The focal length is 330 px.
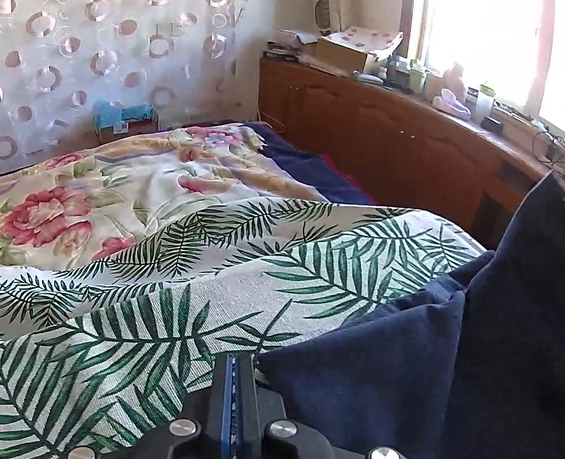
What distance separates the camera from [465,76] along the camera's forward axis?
3.996 feet

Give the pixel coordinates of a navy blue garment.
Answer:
[479,384]

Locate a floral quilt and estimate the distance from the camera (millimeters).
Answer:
[74,194], 732 millimeters

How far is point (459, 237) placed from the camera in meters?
0.291

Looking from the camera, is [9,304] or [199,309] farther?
[9,304]

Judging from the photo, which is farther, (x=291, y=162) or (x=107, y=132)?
(x=107, y=132)

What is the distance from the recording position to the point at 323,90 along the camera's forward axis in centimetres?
157.0

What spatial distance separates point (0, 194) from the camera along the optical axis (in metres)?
0.679

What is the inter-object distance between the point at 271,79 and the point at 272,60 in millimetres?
124

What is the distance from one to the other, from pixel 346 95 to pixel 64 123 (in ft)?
4.620

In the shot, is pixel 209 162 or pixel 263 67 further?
pixel 263 67

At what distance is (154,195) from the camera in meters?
0.768

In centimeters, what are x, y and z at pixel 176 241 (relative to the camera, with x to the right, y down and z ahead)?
(-15.3, 1.5, 45.8)

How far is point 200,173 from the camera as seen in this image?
2.942 ft

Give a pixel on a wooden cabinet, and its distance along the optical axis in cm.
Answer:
[400,136], 130.5 cm

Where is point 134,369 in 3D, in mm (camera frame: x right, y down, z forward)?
(-73, 68, 139)

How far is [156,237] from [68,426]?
0.385 meters

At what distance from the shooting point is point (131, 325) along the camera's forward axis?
0.159m

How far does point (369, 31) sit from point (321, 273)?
1860 mm

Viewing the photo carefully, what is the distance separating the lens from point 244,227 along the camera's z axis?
0.455m
